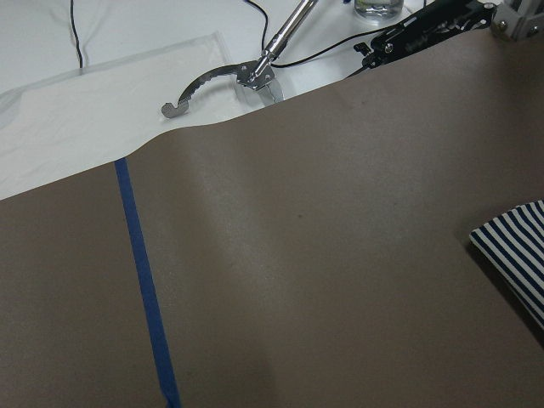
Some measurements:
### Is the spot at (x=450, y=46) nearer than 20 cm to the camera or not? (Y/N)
N.

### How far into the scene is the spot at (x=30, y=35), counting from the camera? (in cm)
62.9

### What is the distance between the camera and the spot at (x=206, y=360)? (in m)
0.251

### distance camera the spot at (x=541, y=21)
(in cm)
34.7

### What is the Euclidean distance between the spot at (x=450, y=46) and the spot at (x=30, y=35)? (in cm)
62.5

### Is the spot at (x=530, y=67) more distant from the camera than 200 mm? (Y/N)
Y.

